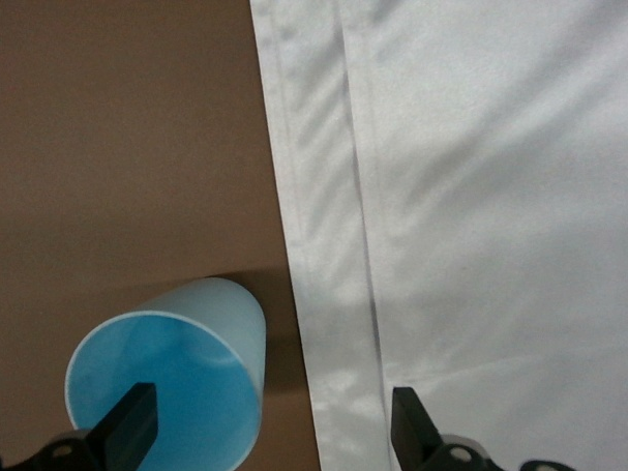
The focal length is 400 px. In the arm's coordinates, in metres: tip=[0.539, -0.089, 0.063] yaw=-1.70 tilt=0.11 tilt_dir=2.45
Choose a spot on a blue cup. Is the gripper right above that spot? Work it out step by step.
Blue cup: pixel (195, 341)
Going straight down, the gripper lands at: (289, 338)
Gap right in the picture ≈ -0.055 m
Gap up in the picture ≈ -0.001 m
Picture right, in the arm's axes = (cos(yaw), sin(yaw)) = (cos(-1.70), sin(-1.70)) = (-0.129, -0.992)
Picture up, in the arm's axes = (-sin(yaw), cos(yaw)) = (0.992, -0.129)
Move = gap right × picture right + gap up × picture up = -0.055 × (-0.129, -0.992) + (-0.001) × (0.992, -0.129) = (0.006, 0.055) m
Target = tip + move = (0.539, -0.089) + (0.006, 0.055) = (0.545, -0.034) m
Length of the move = √(0.006² + 0.055²) = 0.055 m
Lined up (within 0.02 m)? 0.055 ≥ 0.02, so no
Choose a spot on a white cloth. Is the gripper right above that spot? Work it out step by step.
White cloth: pixel (460, 180)
Going straight down, the gripper lands at: (289, 338)
Gap right in the picture ≈ 0.091 m
Gap up in the picture ≈ 0.089 m
Picture right, in the arm's axes = (cos(yaw), sin(yaw)) = (cos(-1.70), sin(-1.70)) = (-0.129, -0.992)
Picture up, in the arm's axes = (-sin(yaw), cos(yaw)) = (0.992, -0.129)
Move = gap right × picture right + gap up × picture up = 0.091 × (-0.129, -0.992) + 0.089 × (0.992, -0.129) = (0.077, -0.102) m
Target = tip + move = (0.539, -0.089) + (0.077, -0.102) = (0.616, -0.191) m
Length of the move = √(0.077² + (-0.102)²) = 0.128 m
Lined up (within 0.02 m)? 0.128 ≥ 0.02, so no
